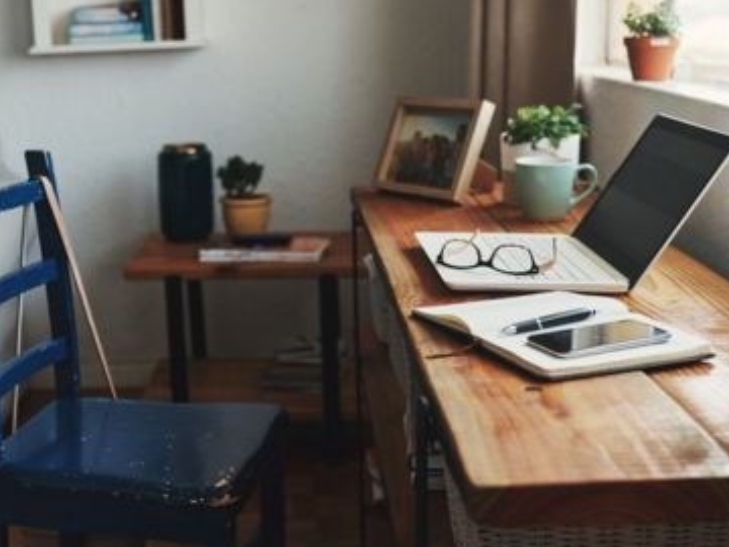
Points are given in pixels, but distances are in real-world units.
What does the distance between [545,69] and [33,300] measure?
1.59m

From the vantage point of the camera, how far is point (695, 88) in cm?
228

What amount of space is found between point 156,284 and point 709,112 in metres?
1.96

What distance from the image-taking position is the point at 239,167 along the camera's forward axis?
3.26m

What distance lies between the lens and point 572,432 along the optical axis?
1092 mm

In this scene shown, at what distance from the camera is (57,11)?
3.37 m

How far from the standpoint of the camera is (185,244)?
319 cm

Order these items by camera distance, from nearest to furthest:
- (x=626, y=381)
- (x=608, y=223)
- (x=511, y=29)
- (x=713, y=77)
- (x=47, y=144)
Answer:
(x=626, y=381) < (x=608, y=223) < (x=713, y=77) < (x=511, y=29) < (x=47, y=144)

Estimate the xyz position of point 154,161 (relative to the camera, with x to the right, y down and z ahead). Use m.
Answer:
(-0.59, -0.32, 3.51)

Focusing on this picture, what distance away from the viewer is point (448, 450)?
1092 mm

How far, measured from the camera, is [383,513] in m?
2.38

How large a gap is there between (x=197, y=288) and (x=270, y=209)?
30 centimetres

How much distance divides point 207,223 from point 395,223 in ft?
3.81

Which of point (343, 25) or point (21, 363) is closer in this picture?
point (21, 363)

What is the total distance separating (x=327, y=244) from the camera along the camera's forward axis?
122 inches

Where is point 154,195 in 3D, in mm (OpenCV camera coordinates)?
(-598, -222, 3529)

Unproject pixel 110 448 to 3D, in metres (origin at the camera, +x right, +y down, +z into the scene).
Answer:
(-0.37, 0.26, 1.82)

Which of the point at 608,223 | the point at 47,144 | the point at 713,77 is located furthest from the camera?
the point at 47,144

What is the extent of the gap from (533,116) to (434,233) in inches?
19.0

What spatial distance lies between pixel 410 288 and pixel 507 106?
144 centimetres

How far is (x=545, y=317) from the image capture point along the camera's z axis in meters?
1.43

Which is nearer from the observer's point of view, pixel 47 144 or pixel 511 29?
pixel 511 29

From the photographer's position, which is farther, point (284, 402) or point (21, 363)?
point (284, 402)
